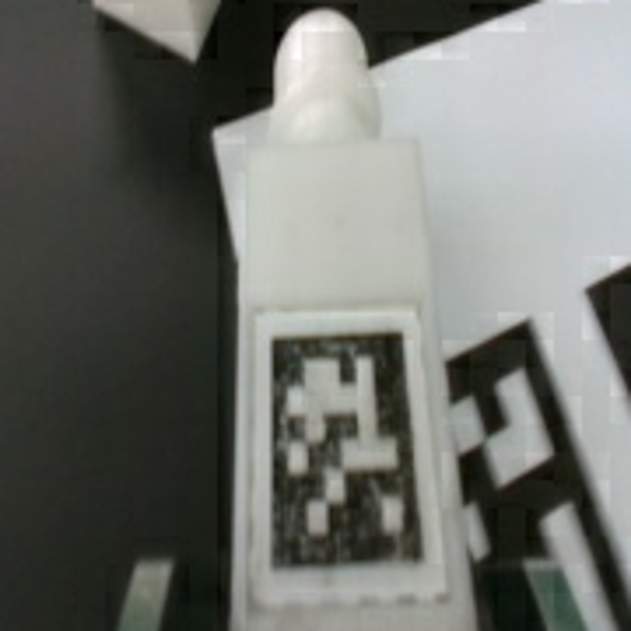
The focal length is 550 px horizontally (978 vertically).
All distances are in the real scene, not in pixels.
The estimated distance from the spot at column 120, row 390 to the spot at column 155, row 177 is 33 mm.
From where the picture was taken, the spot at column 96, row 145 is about 133 mm away.
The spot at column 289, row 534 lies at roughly 65 mm from the camera.
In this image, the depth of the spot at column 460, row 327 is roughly 124 mm.
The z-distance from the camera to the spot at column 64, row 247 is 124 mm.
